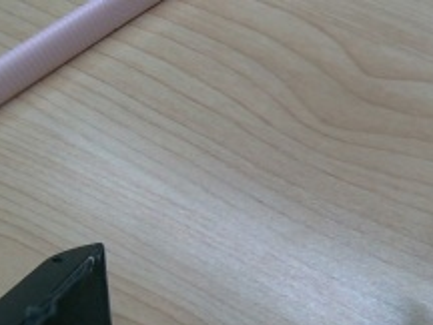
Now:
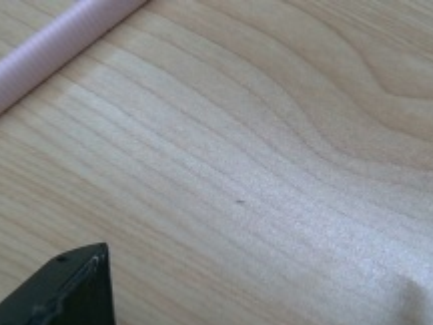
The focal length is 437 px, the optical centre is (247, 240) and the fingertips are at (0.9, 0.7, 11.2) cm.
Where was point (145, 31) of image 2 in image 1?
[148, 30]
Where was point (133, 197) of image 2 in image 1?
[133, 166]
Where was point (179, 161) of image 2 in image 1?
[176, 134]
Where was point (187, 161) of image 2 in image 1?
[184, 134]
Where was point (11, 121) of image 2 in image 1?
[20, 104]
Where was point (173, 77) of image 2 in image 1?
[173, 66]
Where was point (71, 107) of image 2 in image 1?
[77, 92]
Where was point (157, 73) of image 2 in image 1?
[158, 63]
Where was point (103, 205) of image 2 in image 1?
[103, 173]
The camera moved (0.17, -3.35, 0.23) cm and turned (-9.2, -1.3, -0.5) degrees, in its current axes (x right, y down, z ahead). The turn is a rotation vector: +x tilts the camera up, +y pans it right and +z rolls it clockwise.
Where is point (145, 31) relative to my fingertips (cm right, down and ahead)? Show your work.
Same point in image 1: (148, 30)
Lens distortion: small
Corrected for the turn = (148, 30) rotated by (9.2, 1.3, 0.5) degrees = (152, -64)
Disparity in y = -64 - 31 = -95 px
Pixels from centre = -64 - 240 = -304 px
Depth = (focal length * move down - pixels from centre * move ahead) / disparity = (437 * (-3.35) - (-304) * 0.23) / (-95) = (-1463.95 - (-69.92)) / (-95) = -1394.03 / (-95) = 14.7 cm
Right of the camera = (x - centre x) * depth / focal length = (145 - 247) * 14.7 / 437 = -3.4 cm
Down from the camera = (y - centre y) * depth / focal length = (31 - 240) * 14.7 / 437 = -7.0 cm
From the fingertips = (right, down, depth) - fingertips = (-3.4, -7.0, 14.7) - (0.9, 0.7, 11.2) = (-4.3, -7.7, 3.5) cm
Between the fingers? no
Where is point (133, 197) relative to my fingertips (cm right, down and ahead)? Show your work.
Same point in image 1: (133, 166)
Lens distortion: small
Corrected for the turn = (133, 166) rotated by (9.2, 1.3, 0.5) degrees = (140, 91)
Disparity in y = 91 - 197 = -106 px
Pixels from centre = 91 - 240 = -149 px
Depth = (focal length * move down - pixels from centre * move ahead) / disparity = (437 * (-3.35) - (-149) * 0.23) / (-106) = (-1463.95 - (-34.27)) / (-106) = -1429.68 / (-106) = 13.5 cm
Right of the camera = (x - centre x) * depth / focal length = (133 - 247) * 13.5 / 437 = -3.5 cm
Down from the camera = (y - centre y) * depth / focal length = (197 - 240) * 13.5 / 437 = -1.3 cm
From the fingertips = (right, down, depth) - fingertips = (-3.5, -1.3, 13.5) - (0.9, 0.7, 11.2) = (-4.4, -2.0, 2.3) cm
Between the fingers? no
